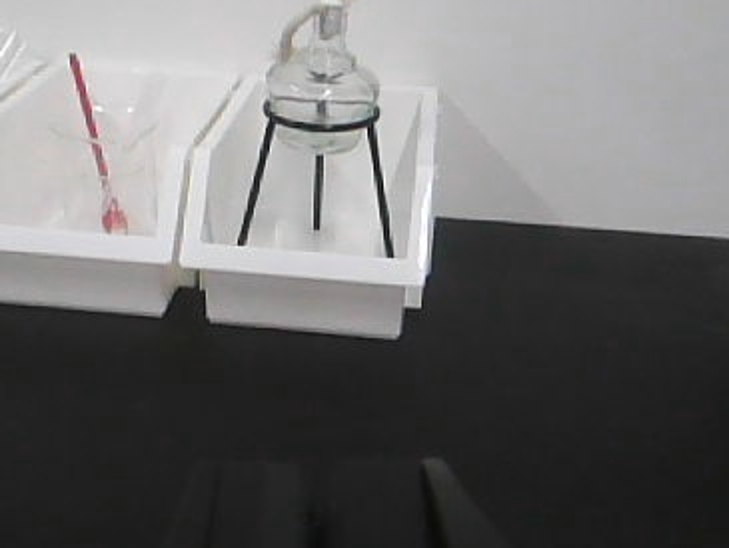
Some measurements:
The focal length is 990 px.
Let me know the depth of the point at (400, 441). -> 22.3 in from the camera.
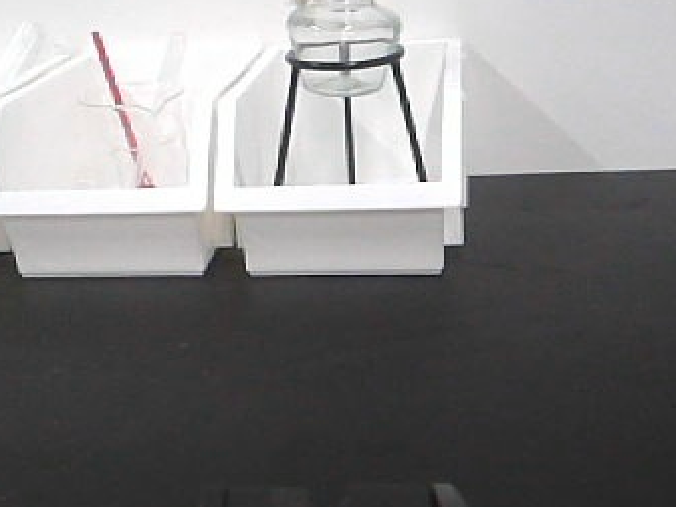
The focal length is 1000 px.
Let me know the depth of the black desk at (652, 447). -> 18.1 in from the camera.
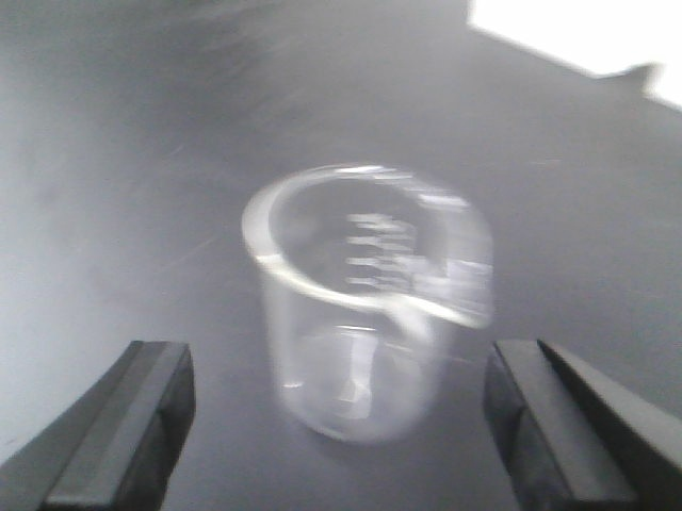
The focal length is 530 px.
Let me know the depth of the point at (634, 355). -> 8.6 in from the camera.
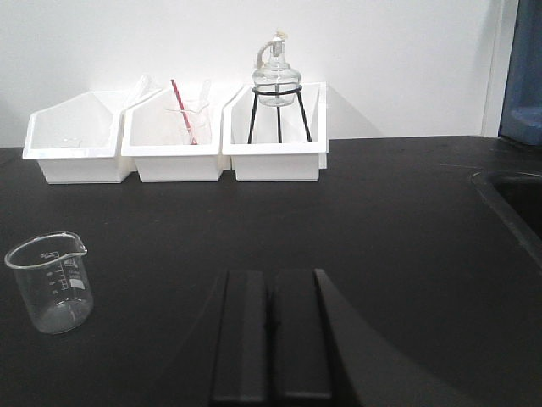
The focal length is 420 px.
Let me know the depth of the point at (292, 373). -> 3.1 in from the camera.
